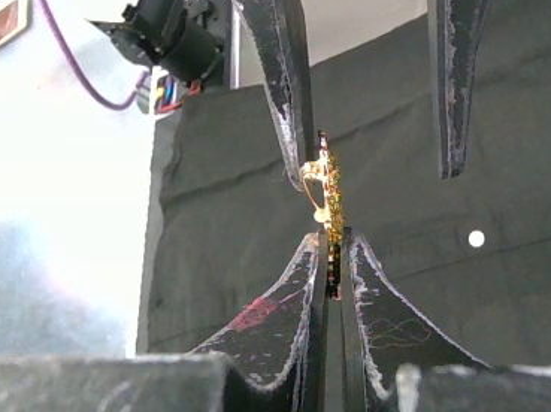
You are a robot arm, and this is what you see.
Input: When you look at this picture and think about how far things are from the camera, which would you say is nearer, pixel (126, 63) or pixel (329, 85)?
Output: That would be pixel (329, 85).
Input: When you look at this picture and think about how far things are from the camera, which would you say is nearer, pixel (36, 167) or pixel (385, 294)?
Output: That would be pixel (385, 294).
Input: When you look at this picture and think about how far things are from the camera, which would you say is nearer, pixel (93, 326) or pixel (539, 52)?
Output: That would be pixel (539, 52).
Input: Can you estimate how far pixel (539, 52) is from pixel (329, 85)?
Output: About 7.8 inches.
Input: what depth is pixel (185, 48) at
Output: 24.4 inches or so.
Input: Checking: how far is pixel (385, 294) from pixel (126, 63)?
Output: It's about 28.0 inches.
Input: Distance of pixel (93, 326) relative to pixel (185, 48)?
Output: Looks like 12.0 inches.
